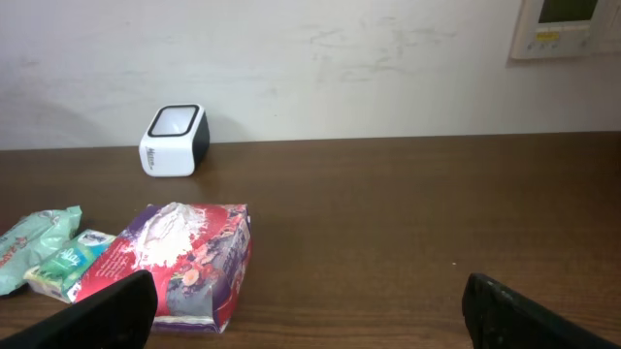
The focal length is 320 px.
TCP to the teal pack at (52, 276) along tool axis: 6 in
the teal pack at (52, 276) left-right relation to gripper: Left
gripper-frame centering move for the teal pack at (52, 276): 10 in left / 6 in down
